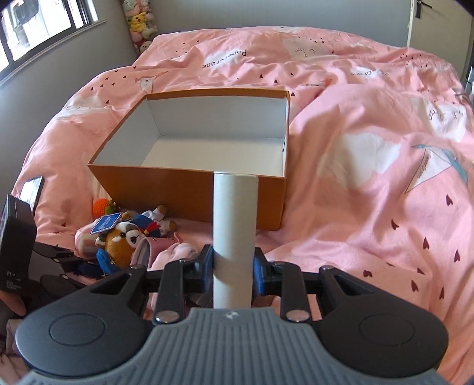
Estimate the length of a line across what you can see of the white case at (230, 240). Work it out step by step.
Physical size ≈ 2.3 cm
Endpoints: (213, 240), (254, 241)
Apparent size = sqrt((254 - 213)^2 + (241 - 240)^2) = 41 px
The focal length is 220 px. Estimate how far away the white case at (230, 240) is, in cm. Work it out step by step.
Depth = focal length * physical size / apparent size = 220 * 2.3 / 41 = 12.3 cm
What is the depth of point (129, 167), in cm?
27.1
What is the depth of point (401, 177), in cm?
22.6
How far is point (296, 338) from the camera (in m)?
0.047
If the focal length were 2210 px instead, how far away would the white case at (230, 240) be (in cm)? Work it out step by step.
Depth = focal length * physical size / apparent size = 2210 * 2.3 / 41 = 124.0 cm
